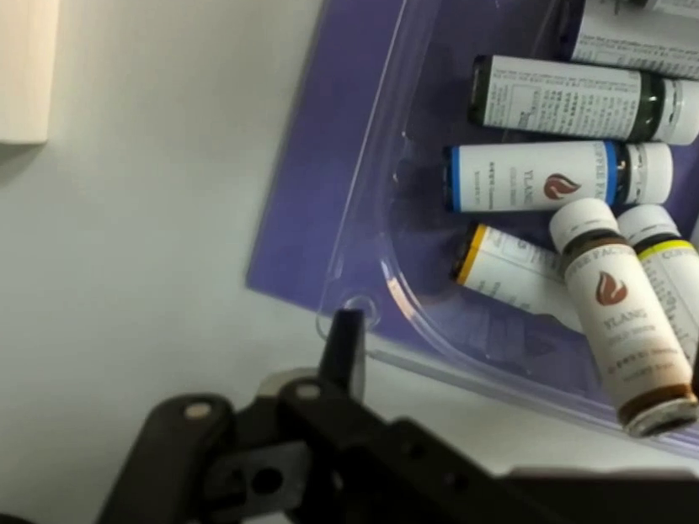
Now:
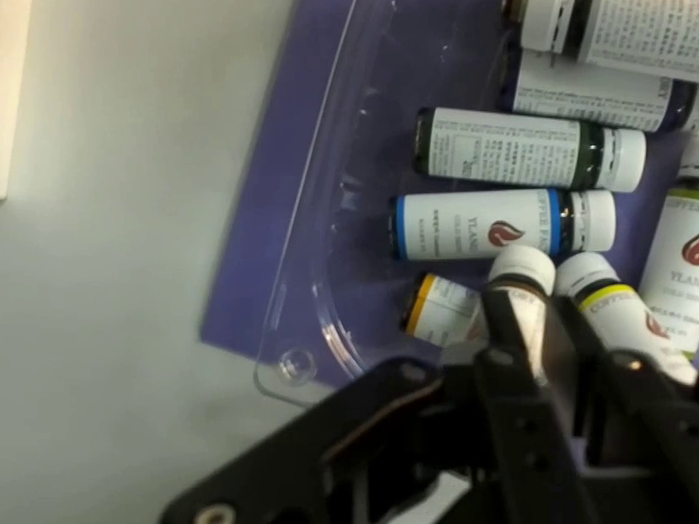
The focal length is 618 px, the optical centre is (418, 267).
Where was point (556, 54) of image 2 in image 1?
[622, 0]
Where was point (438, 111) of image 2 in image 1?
[496, 59]
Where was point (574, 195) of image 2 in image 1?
[631, 148]
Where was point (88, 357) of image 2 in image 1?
[135, 302]
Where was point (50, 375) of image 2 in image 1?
[97, 320]
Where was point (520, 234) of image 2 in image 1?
[576, 187]
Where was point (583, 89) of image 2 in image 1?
[646, 38]
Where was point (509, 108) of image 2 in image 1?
[567, 56]
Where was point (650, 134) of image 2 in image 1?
out of view
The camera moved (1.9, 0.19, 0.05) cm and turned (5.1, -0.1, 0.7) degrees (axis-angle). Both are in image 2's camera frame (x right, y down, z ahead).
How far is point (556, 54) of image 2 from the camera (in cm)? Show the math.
Match in image 1: (622, 0)
Lens distortion: small
Without the rotation = (622, 0) rotated by (-5.1, 0.1, -0.7) degrees = (614, 61)
Shift in x = 614 − 556 = 58 px
Pixels from centre = 614 − 418 = 196 px
Depth = (focal length × move right − pixels from centre × move ahead) / shift = (618 × 1.9 − 196 × 0.05) / 58 = (1174.2 − 9.8) / 58 = 1164.4 / 58 = 20.1 cm
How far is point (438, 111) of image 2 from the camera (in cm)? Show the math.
Match in image 1: (496, 59)
Lens distortion: small
Without the rotation = (496, 59) rotated by (-5.1, 0.1, -0.7) degrees = (493, 118)
Shift in x = 493 − 438 = 55 px
Pixels from centre = 493 − 418 = 75 px
Depth = (focal length × move right − pixels from centre × move ahead) / shift = (618 × 1.9 − 75 × 0.05) / 55 = (1174.2 − 3.75) / 55 = 1170.45 / 55 = 21.3 cm
